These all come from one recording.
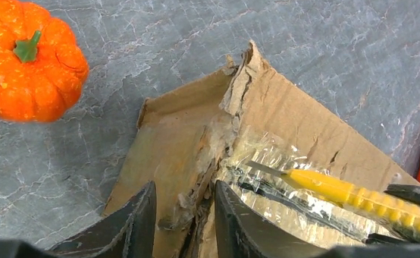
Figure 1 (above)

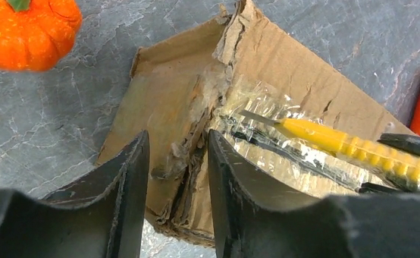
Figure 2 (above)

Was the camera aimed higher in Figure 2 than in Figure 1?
No
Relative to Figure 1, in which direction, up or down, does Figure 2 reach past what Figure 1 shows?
Down
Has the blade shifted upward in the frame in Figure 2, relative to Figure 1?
Yes
